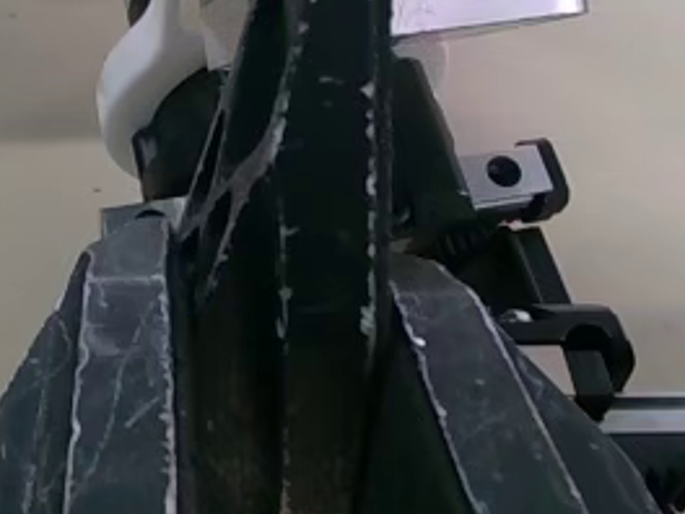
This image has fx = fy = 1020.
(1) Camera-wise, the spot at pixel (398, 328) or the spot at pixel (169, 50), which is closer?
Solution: The spot at pixel (398, 328).
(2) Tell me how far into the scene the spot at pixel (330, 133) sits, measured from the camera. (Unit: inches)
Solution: 2.8 inches.
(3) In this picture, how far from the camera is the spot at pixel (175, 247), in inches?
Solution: 3.3 inches.
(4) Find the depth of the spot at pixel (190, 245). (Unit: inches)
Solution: 3.3 inches.
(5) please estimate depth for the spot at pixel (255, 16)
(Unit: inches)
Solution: 3.0 inches.
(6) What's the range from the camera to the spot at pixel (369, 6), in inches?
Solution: 2.7 inches.
